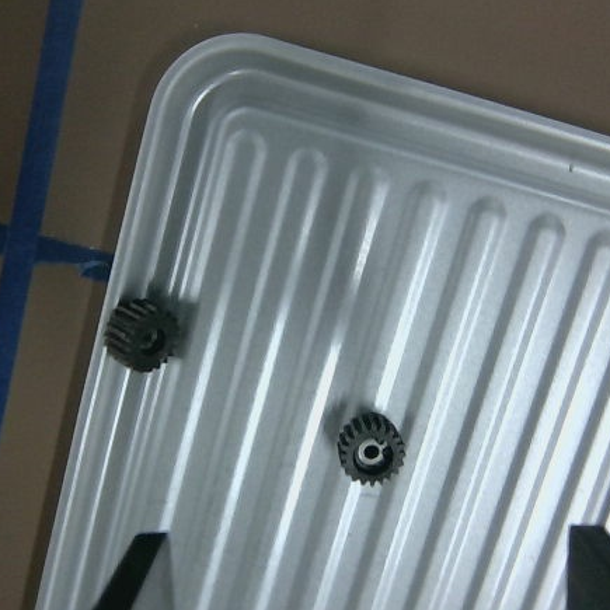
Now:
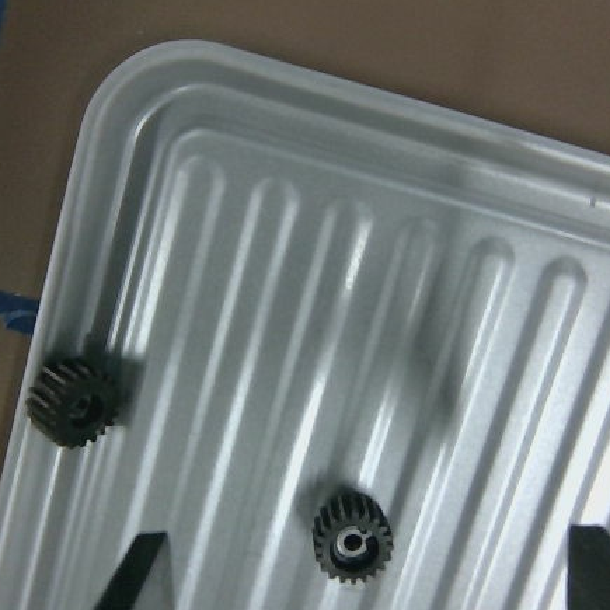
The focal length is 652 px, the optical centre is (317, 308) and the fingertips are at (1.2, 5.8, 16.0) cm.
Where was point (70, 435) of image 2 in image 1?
[141, 361]
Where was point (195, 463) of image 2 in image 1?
[240, 389]
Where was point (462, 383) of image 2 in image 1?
[461, 320]
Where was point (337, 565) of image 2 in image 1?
[358, 470]
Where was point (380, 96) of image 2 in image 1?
[397, 79]
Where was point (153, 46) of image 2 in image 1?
[209, 39]
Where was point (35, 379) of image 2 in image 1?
[111, 315]
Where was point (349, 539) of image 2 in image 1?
[369, 450]
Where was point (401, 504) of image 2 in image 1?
[411, 421]
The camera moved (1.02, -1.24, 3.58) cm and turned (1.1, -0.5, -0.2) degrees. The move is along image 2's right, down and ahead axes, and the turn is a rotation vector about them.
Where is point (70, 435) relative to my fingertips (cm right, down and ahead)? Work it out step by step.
Match in image 1: (141, 361)
Lens distortion: small
Without the rotation = (141, 361) rotated by (-1.1, 0.5, 0.2) degrees = (147, 373)
Parallax in x = 147 - 70 = 77 px
Pixels from centre = 147 - 317 = -170 px
Depth = (focal length * move right - pixels from centre * move ahead) / parallax = (652 * 1.02 - (-170) * 3.58) / 77 = (665.04 - (-608.6)) / 77 = 1273.64 / 77 = 16.5 cm
Right of the camera = (x - centre x) * depth / focal length = (70 - 317) * 16.5 / 652 = -6.3 cm
Down from the camera = (y - centre y) * depth / focal length = (435 - 308) * 16.5 / 652 = 3.2 cm
Offset = (right, down, depth) - fingertips = (-6.3, 3.2, 16.5) - (1.2, 5.8, 16.0) = (-7.5, -2.6, 0.5) cm
Would the fingertips close on that exact spot? no
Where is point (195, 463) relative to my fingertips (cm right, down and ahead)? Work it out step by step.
Match in image 1: (240, 389)
Lens distortion: small
Without the rotation = (240, 389) rotated by (-1.1, 0.5, 0.2) degrees = (245, 401)
Parallax in y = 401 - 463 = -62 px
Pixels from centre = 401 - 308 = 93 px
Depth = (focal length * move down - pixels from centre * move ahead) / parallax = (652 * (-1.24) - 93 * 3.58) / (-62) = (-808.48 - 332.94) / (-62) = -1141.42 / (-62) = 18.4 cm
Right of the camera = (x - centre x) * depth / focal length = (195 - 317) * 18.4 / 652 = -3.4 cm
Down from the camera = (y - centre y) * depth / focal length = (463 - 308) * 18.4 / 652 = 4.4 cm
Offset = (right, down, depth) - fingertips = (-3.4, 4.4, 18.4) - (1.2, 5.8, 16.0) = (-4.6, -1.4, 2.4) cm
Would the fingertips close on that exact spot? no
